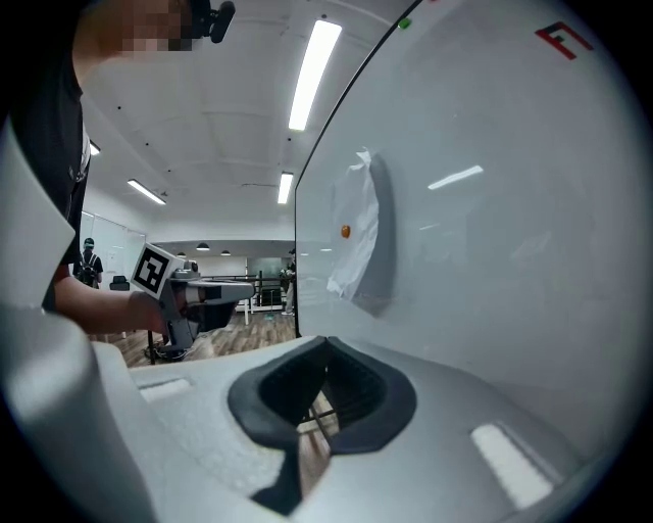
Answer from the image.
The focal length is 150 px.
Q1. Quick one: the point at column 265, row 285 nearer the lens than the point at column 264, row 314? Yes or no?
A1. no

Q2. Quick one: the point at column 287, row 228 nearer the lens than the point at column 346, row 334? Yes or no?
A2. no

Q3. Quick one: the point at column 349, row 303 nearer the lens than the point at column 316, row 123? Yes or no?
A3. yes

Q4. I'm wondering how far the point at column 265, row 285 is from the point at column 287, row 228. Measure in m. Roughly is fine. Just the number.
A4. 1.9

